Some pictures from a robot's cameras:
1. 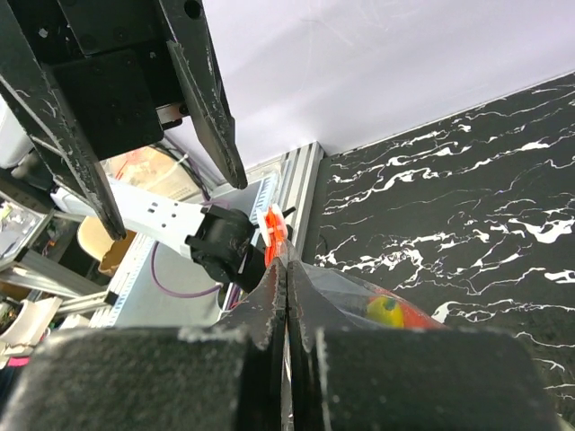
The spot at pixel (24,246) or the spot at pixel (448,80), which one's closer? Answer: The spot at pixel (448,80).
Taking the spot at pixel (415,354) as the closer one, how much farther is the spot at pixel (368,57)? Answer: 523 mm.
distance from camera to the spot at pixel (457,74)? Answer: 546 mm.
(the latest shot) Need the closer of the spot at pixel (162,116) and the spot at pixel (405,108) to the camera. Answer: The spot at pixel (162,116).
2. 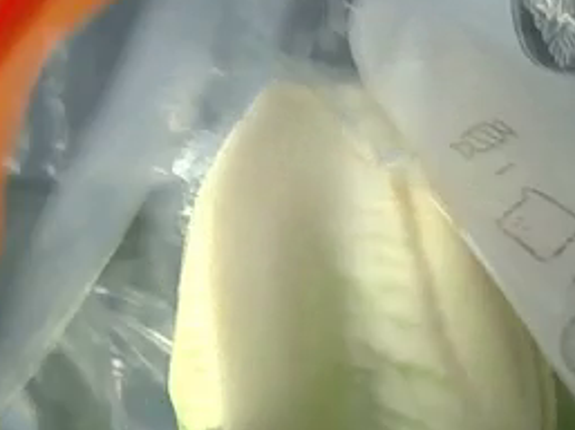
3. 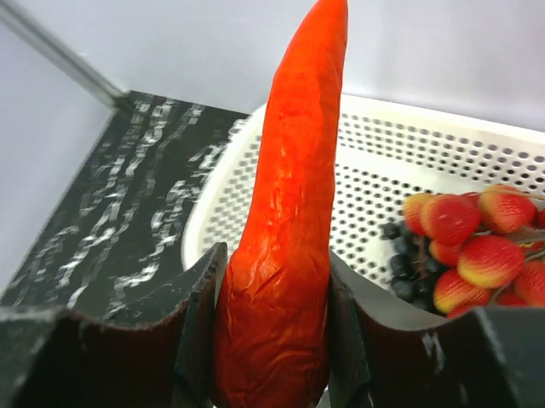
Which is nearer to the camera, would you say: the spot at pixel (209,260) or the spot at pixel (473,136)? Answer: The spot at pixel (209,260).
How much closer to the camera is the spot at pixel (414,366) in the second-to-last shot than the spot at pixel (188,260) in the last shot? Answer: 207 mm.
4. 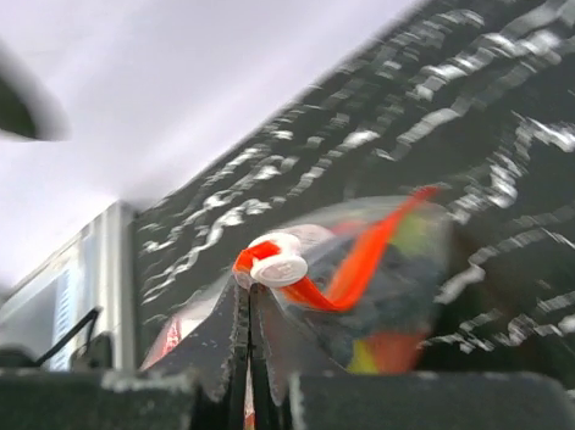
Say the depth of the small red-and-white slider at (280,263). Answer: 134 mm.
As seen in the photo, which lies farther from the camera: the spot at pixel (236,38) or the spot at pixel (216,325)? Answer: The spot at pixel (236,38).
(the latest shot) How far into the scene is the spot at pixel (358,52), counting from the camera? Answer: 519 mm.
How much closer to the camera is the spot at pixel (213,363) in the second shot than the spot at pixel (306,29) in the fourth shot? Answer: 427 mm.
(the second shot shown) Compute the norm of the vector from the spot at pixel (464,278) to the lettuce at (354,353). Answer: 19 mm.
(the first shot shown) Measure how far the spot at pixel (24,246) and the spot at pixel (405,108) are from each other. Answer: 2067 mm.
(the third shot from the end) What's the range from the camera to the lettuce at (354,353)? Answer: 124 mm.
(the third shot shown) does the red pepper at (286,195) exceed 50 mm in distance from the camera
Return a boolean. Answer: True
